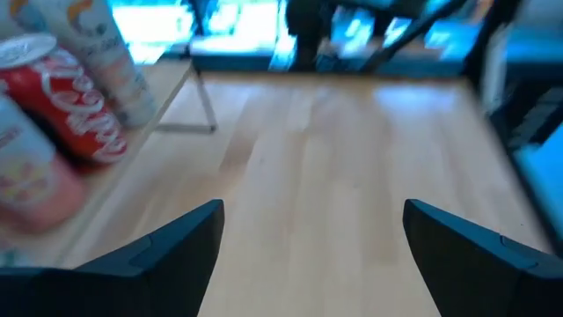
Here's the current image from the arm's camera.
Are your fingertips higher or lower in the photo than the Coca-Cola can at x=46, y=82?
Lower
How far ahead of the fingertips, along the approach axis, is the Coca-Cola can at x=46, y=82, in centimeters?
13.3 cm
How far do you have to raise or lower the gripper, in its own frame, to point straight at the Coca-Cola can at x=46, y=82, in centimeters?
Up: 3.8 cm
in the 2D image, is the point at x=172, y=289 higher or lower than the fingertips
Lower
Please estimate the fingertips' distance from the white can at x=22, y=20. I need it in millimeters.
313 mm
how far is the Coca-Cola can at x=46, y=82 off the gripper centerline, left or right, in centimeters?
Left: 19.9 cm
